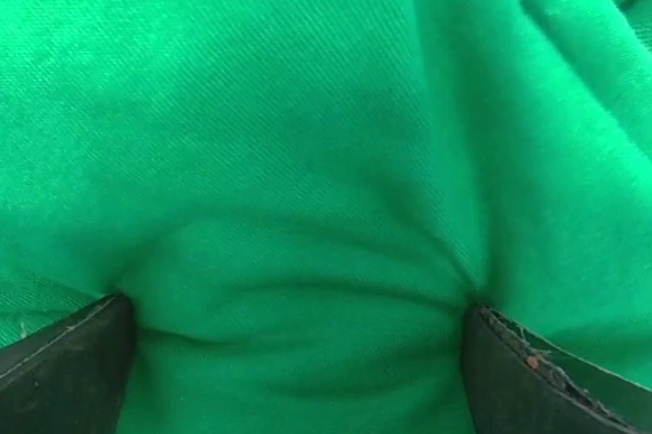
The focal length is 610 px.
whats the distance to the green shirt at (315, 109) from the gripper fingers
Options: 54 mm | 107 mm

54 mm

